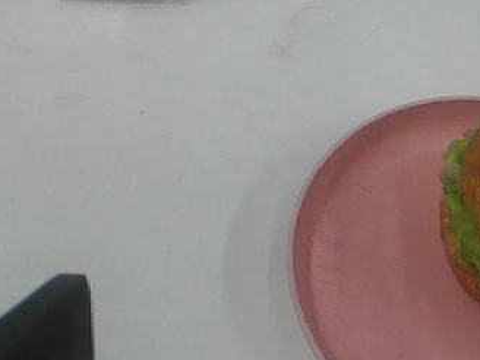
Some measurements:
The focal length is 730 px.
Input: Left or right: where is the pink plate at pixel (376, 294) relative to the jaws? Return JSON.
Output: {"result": "right"}
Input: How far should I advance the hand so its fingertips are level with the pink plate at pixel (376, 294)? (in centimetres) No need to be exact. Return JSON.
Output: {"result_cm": 22}
